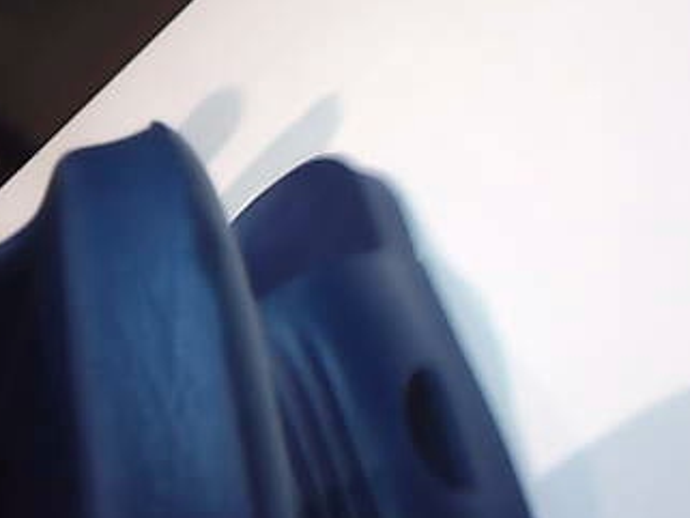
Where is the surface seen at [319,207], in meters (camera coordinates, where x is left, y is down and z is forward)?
(0.010, -0.019, 0.368)

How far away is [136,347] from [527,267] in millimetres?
242

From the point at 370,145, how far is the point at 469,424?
0.191m

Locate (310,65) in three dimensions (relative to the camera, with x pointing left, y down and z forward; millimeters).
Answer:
(19, -105, 525)

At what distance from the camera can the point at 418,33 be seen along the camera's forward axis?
0.461 m

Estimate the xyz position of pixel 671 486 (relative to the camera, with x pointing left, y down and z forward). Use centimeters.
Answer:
(-7.7, 5.4, 23.9)

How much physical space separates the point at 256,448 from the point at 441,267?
10.43 inches

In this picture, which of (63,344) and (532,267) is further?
(532,267)

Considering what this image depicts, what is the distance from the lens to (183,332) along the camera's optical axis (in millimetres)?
87

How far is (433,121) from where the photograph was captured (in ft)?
1.333

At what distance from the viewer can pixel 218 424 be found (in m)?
0.083

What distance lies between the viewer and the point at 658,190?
29.5 cm

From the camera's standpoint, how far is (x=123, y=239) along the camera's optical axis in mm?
92

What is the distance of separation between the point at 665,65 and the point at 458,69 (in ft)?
0.355

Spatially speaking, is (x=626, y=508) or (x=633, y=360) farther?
(x=633, y=360)

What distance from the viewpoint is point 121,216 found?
3.70 inches

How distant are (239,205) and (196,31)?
26.4cm

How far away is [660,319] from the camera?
0.881 feet

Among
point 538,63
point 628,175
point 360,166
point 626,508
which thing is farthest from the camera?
point 360,166

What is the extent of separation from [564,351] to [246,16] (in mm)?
428

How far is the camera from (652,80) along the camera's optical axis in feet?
1.070

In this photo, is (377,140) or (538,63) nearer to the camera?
(538,63)

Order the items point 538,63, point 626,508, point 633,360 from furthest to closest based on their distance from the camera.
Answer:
point 538,63
point 633,360
point 626,508
